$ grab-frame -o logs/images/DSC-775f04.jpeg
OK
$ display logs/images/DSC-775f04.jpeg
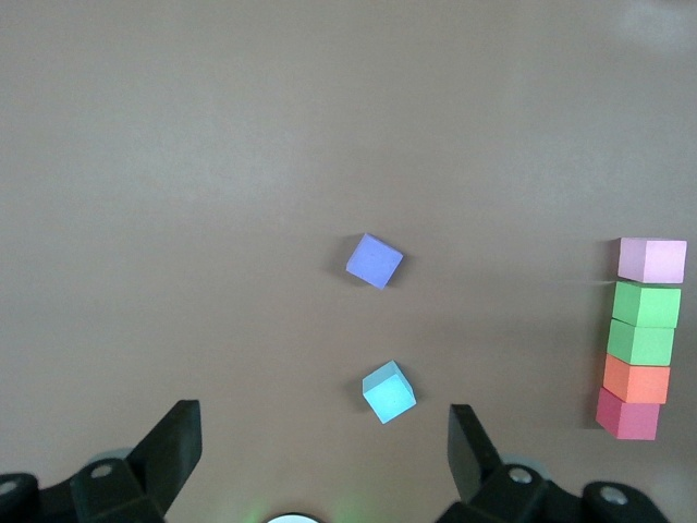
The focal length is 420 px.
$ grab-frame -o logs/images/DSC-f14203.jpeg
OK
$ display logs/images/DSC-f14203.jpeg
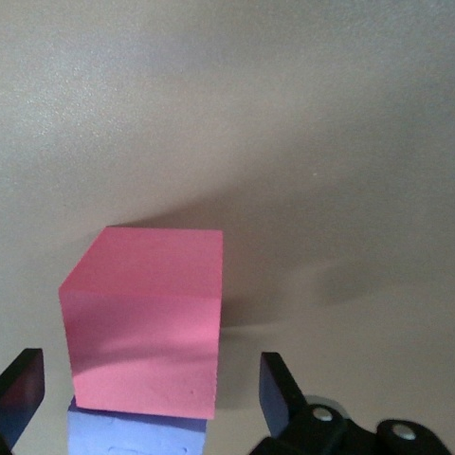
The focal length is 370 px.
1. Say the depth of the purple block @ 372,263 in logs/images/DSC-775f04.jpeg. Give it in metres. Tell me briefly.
Somewhere near 0.616 m.
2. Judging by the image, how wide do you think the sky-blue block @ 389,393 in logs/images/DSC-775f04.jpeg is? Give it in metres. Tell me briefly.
Best guess: 0.070 m.
